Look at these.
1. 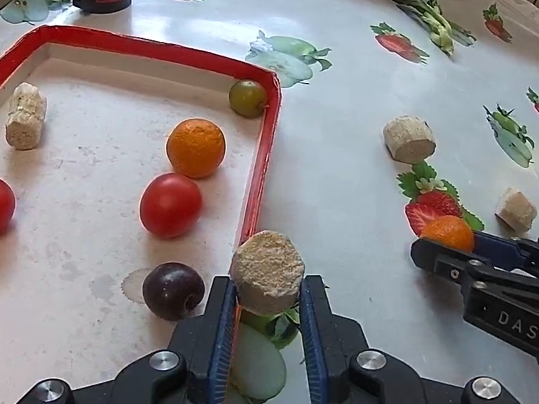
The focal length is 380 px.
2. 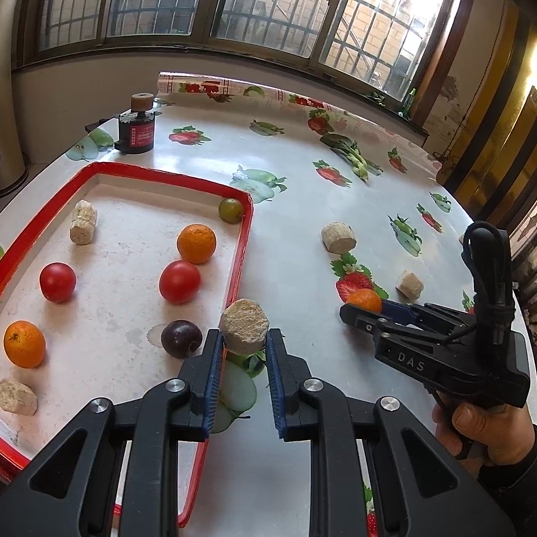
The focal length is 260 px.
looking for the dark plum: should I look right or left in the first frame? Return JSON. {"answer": "left"}
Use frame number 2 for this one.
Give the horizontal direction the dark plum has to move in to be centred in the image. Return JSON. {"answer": "right"}
